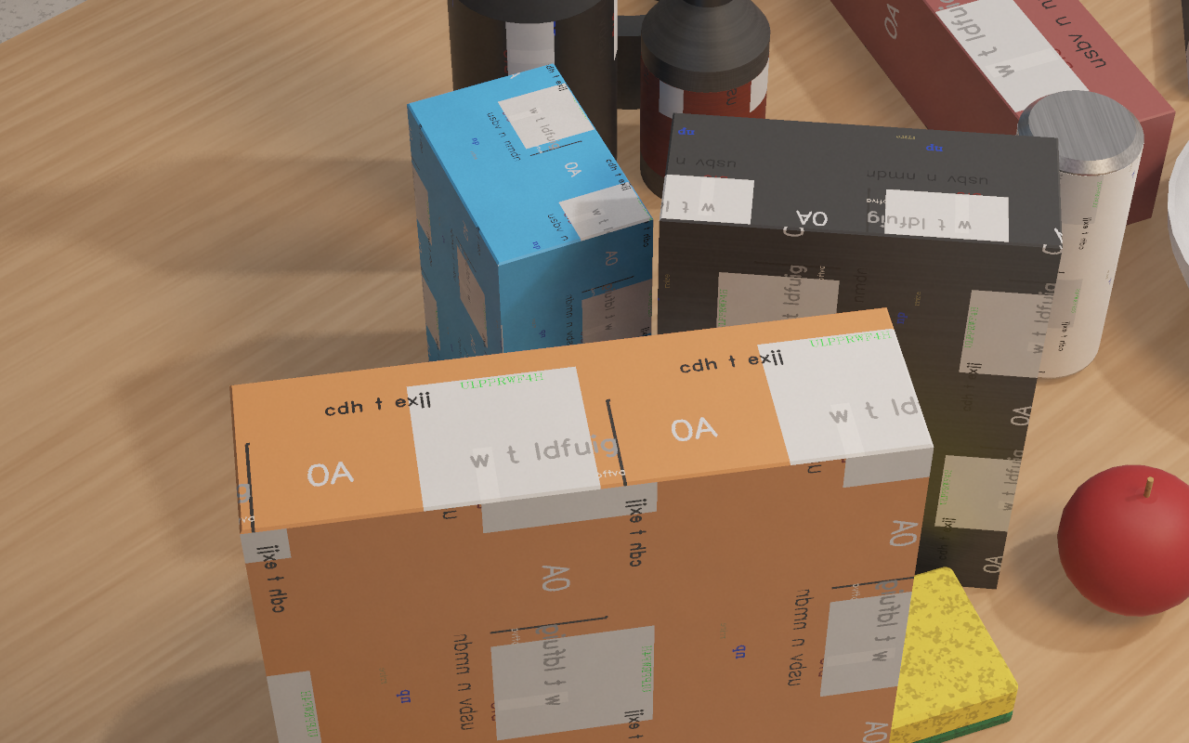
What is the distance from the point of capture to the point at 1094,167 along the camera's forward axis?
0.98 meters

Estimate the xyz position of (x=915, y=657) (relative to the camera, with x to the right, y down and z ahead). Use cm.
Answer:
(12.9, 11.4, 94.3)

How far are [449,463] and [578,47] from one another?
400 millimetres

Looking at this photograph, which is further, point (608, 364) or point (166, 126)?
point (166, 126)

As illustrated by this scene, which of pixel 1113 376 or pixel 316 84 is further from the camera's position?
pixel 316 84

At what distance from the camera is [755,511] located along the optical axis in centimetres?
68.7

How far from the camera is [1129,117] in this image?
3.273 feet

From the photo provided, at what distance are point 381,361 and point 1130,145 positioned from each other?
1.151 ft

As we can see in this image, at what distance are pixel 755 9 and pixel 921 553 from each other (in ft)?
0.93

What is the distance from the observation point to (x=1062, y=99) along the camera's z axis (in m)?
1.01

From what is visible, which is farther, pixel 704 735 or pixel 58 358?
pixel 58 358

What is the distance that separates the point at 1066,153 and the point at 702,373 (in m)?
0.34

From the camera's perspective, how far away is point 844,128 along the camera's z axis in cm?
89.1

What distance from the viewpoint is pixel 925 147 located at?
2.899 ft

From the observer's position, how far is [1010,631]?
0.98m

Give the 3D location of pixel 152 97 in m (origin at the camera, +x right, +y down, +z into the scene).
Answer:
(-0.228, -0.141, 1.215)

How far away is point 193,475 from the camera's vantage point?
3.419 feet
